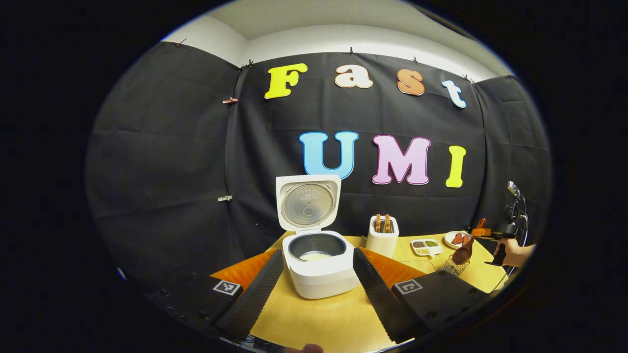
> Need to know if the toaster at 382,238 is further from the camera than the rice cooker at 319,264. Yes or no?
yes
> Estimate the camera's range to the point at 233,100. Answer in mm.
The point at 233,100 sits about 859 millimetres away.
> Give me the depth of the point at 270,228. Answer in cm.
Close to 100.8 centimetres.
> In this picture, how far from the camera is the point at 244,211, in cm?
Looks like 97.4 centimetres.
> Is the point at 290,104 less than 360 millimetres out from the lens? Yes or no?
no
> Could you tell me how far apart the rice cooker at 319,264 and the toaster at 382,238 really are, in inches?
12.7 inches or so.
